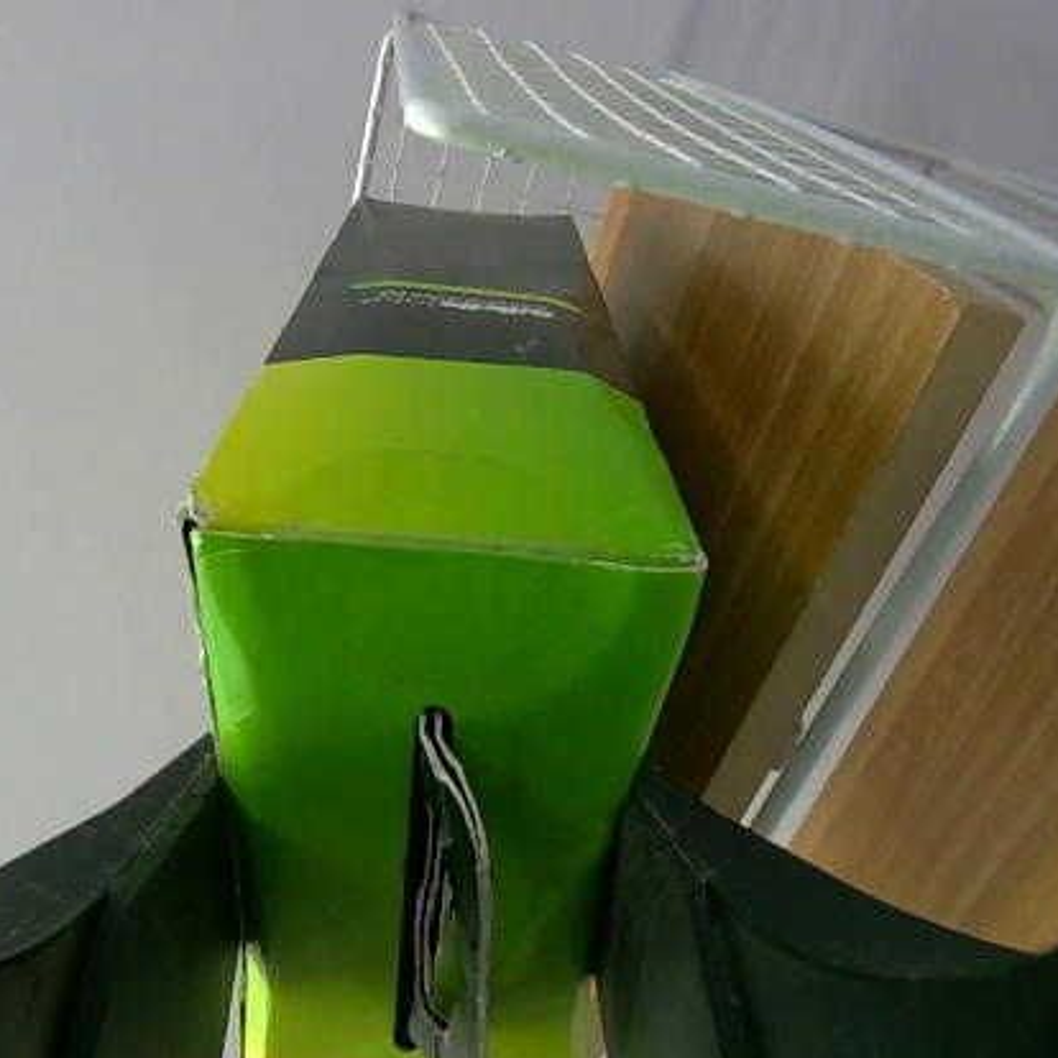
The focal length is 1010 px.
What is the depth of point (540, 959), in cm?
12.8
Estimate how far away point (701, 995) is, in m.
0.08
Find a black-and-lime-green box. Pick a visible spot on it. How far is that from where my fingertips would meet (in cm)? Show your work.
Where the fingertips would meet: pixel (399, 736), depth ~ 14.9 cm
Black-and-lime-green box: pixel (438, 517), depth ~ 10.0 cm
Ahead = object depth - fingertip depth = 10.0 - 14.9 = -4.9 cm
Right of the fingertips ~ 0.5 cm
Down from the fingertips ~ -2.8 cm
Total distance = sqrt(ahead**2 + right**2 + down**2) = sqrt((-4.9)**2 + 0.5**2 + (-2.8)**2) = 5.7 cm
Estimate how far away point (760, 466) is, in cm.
15.8
